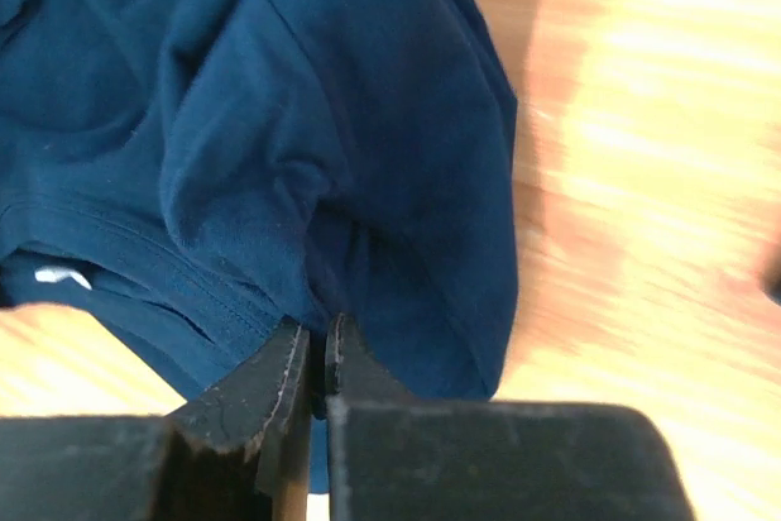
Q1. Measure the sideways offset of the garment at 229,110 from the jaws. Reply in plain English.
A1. Something like 3.0 centimeters to the left.

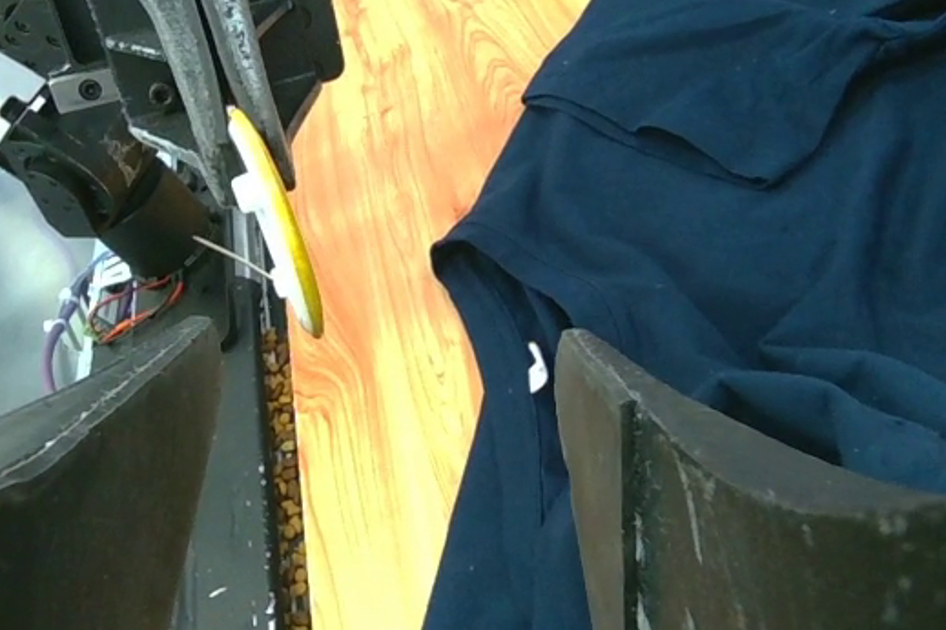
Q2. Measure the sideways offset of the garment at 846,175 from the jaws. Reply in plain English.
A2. Something like 19.1 centimeters to the right.

